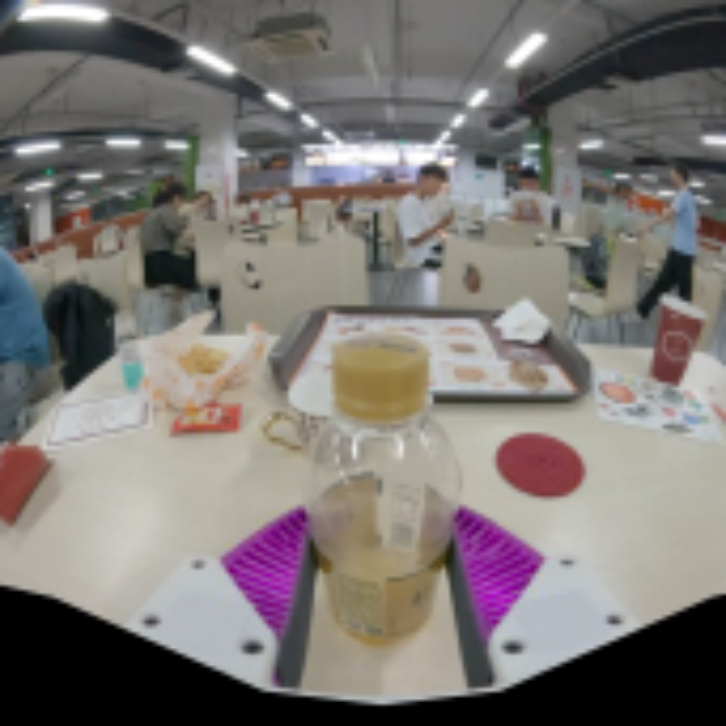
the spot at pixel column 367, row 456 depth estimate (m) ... 0.1
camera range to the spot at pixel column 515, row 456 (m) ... 0.3
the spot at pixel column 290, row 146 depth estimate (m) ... 6.7
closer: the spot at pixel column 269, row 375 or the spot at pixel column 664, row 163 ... spot at pixel column 269, row 375
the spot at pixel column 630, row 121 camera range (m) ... 4.2
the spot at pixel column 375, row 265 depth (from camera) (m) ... 4.7
